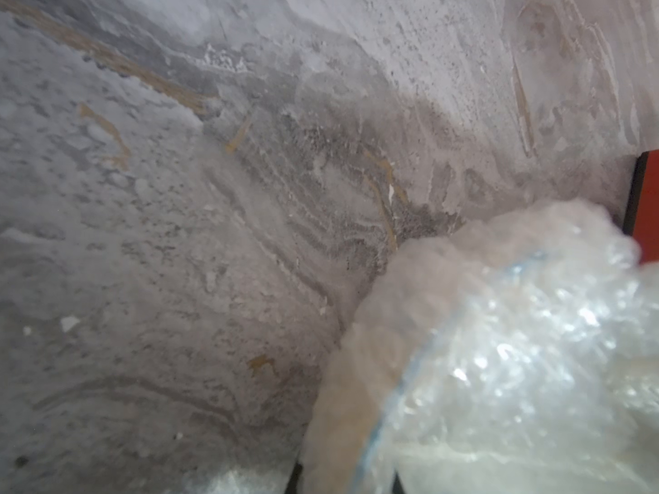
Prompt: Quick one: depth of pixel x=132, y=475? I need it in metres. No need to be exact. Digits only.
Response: 0.08

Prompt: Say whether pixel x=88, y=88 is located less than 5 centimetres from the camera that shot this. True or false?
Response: false

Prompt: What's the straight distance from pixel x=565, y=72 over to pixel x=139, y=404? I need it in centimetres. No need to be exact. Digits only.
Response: 28

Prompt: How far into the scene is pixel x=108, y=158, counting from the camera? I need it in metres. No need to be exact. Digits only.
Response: 0.08

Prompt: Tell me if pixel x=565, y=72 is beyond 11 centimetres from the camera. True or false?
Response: true

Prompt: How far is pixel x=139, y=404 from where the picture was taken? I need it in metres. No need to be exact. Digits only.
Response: 0.09

